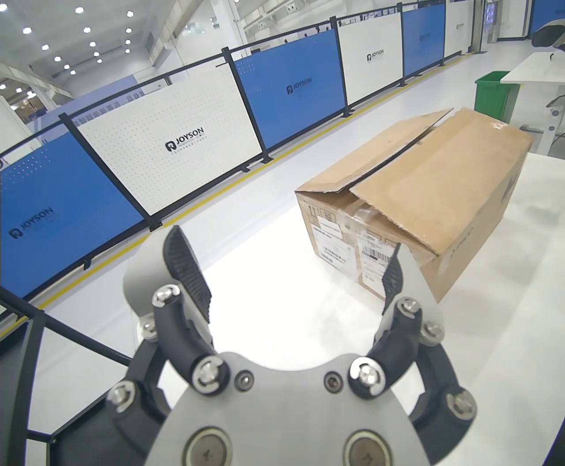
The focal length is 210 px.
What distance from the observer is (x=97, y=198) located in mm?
1799

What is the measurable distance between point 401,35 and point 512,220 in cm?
404.1

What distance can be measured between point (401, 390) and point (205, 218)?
2.02m

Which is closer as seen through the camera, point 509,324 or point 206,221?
point 509,324

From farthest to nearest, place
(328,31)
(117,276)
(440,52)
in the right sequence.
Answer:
(440,52) → (328,31) → (117,276)

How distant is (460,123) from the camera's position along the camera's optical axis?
0.31m

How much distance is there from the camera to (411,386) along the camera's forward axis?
0.26 meters

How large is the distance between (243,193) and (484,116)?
199.9 centimetres

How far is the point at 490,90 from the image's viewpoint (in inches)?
53.47

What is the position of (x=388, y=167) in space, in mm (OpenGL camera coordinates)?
(129, 85, -272)

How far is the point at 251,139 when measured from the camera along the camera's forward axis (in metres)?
2.41

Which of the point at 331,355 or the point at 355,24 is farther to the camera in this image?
the point at 355,24

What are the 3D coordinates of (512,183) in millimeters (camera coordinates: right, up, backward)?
(348, 77, -303)

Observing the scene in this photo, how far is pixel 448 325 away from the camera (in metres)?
0.29

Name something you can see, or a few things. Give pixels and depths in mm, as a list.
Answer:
- green bin (495, 94): 1342 mm

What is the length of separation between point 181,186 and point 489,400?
2.49 m

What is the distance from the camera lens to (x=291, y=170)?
221.1cm

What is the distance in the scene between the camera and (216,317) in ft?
1.38
